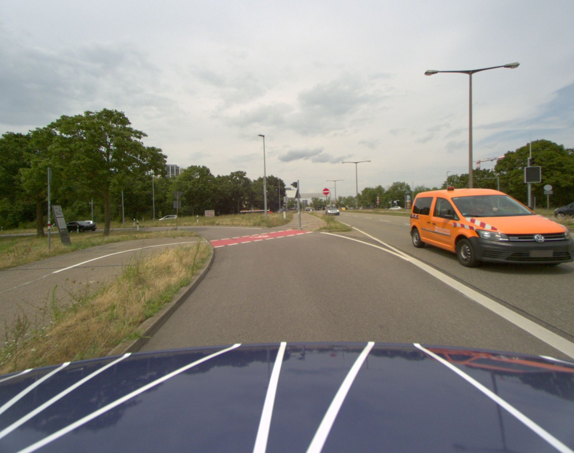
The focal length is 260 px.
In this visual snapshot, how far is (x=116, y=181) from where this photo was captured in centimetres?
1917

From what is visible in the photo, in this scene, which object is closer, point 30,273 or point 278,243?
point 30,273

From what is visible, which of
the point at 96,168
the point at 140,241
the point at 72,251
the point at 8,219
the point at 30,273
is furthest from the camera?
the point at 8,219

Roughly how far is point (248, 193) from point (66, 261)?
6181 centimetres

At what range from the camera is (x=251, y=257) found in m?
9.22

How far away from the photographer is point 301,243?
12492mm

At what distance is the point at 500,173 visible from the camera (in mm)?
51550

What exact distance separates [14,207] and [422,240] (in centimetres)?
7628

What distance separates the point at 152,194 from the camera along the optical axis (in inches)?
2299

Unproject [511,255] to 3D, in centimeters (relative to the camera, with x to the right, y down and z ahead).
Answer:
(512, 65, 603)

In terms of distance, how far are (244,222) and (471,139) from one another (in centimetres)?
2044

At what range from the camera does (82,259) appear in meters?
9.29

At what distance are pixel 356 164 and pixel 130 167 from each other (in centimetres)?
4094

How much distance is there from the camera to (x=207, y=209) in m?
73.9

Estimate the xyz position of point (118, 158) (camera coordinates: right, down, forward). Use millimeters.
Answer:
(-14880, -5941, 22327)

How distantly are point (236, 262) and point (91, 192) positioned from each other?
21903 mm

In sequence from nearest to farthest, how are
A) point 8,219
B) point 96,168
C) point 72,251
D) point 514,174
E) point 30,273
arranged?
point 30,273 → point 72,251 → point 96,168 → point 514,174 → point 8,219

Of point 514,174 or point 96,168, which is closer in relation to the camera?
point 96,168

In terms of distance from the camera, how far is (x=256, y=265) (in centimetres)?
793

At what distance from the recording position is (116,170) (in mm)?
19669

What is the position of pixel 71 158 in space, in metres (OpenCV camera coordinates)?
(-16.86, -5.29, 19.77)

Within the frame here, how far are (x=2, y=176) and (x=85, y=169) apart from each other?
11.3 m

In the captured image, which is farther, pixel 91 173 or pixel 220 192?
pixel 220 192
